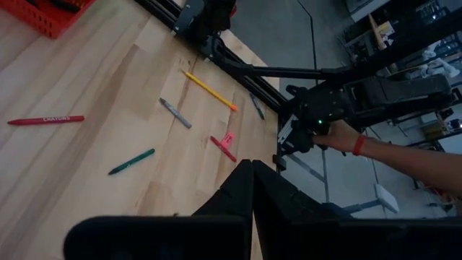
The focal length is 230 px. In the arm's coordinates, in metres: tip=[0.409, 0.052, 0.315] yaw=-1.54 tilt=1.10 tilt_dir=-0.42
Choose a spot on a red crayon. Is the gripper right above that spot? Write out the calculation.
Red crayon: pixel (56, 119)
Spot straight below the gripper: (87, 246)
Gap right in the image ~ -0.095 m
Gap up in the image ~ 0.160 m
Image right, in the arm's axes = (cos(yaw), sin(yaw)) = (cos(-1.54), sin(-1.54)) = (0.031, -1.000)
Image up, in the arm's axes = (-sin(yaw), cos(yaw)) = (1.000, 0.031)
Move = gap right * image right + gap up * image up = -0.095 * (0.031, -1.000) + 0.160 * (1.000, 0.031) = (0.157, 0.100) m
Target = tip + move = (0.409, 0.052) + (0.157, 0.100) = (0.566, 0.152) m
Length of the move = sqrt(0.157**2 + 0.100**2) = 0.186 m
Lined up (within 0.02 m)? 0.186 >= 0.02, so no
